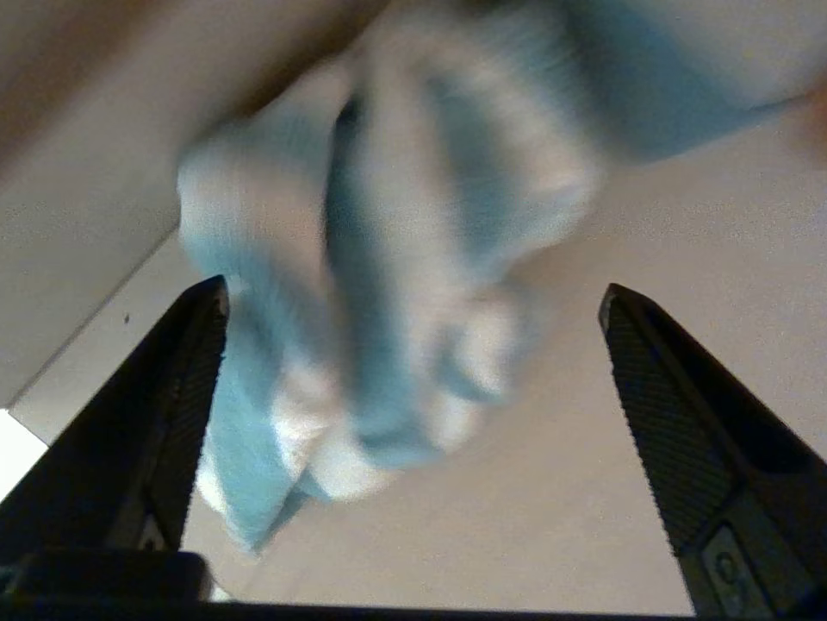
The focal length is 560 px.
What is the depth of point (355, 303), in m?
0.21
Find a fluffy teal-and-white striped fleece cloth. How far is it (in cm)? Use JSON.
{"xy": [373, 197], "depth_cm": 19.6}
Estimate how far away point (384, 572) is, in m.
0.30
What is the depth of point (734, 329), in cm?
32.7
